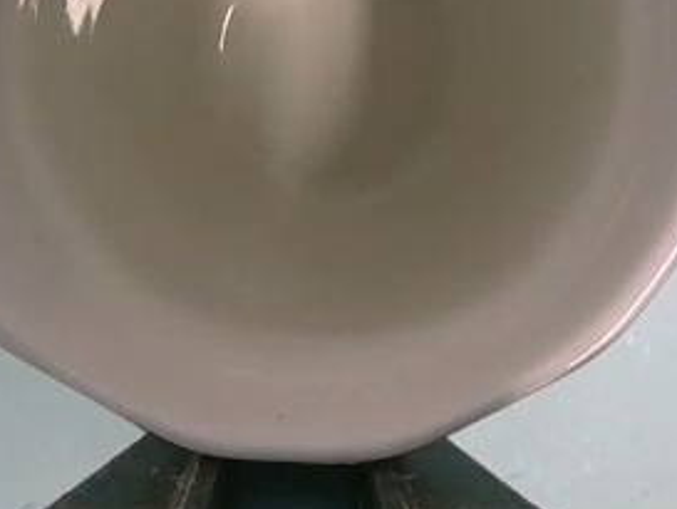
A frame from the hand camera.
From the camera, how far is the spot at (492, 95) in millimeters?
108 millimetres
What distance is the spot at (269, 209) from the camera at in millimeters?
109 millimetres
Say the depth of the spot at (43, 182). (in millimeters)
99 millimetres
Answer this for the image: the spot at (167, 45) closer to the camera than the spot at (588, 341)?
Nope
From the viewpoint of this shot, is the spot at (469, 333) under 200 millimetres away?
Yep
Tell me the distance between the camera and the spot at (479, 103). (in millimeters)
109 millimetres
